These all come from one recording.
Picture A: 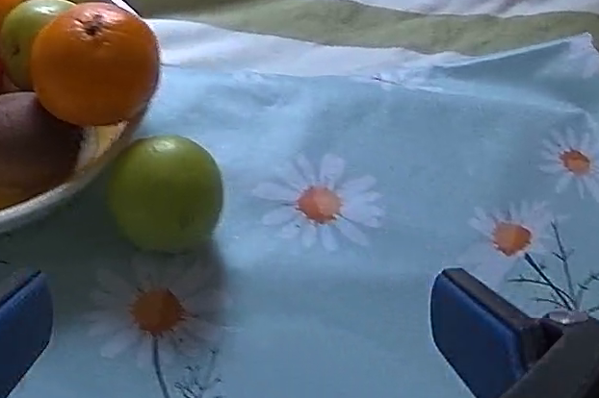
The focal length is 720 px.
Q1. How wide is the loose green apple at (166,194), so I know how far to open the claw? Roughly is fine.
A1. 53mm

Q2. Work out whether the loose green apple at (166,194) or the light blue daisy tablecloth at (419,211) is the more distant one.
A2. the light blue daisy tablecloth

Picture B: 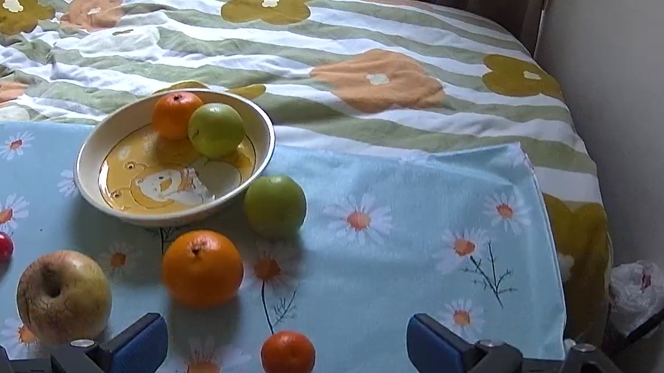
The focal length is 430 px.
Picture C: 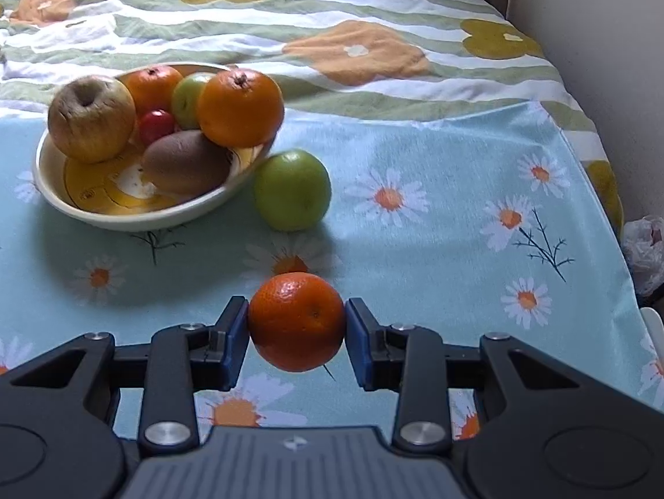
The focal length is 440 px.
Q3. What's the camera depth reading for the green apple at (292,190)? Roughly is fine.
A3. 274mm

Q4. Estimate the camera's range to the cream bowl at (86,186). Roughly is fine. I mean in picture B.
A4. 377mm

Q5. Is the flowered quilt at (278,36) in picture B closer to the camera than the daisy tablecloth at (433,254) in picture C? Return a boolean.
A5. false

